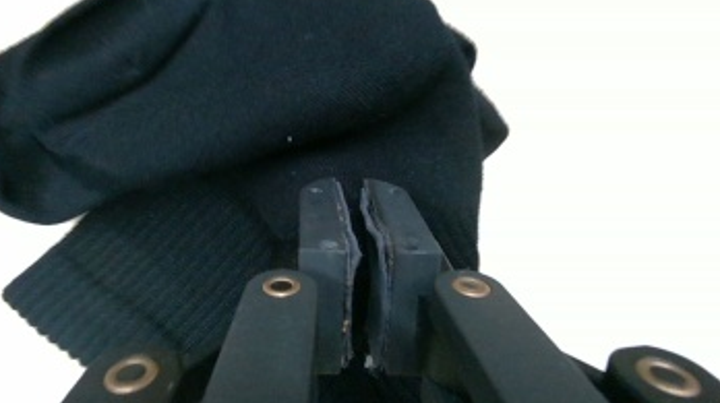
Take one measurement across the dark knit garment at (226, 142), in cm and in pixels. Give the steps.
True size ≈ 12.0 cm
Endpoints: (0, 209), (469, 71)
Size in pixels = √((469 - 0)² + (209 - 71)²) = 489 px
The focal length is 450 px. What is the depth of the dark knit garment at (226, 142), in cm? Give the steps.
Depth = focal length × true size / size in pixels = 450 × 12.0 / 489 = 11.0 cm
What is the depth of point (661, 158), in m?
0.142
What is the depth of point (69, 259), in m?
0.111
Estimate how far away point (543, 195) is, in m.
0.139
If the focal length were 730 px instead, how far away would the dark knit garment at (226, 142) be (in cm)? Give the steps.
Depth = focal length × true size / size in pixels = 730 × 12.0 / 489 = 17.9 cm
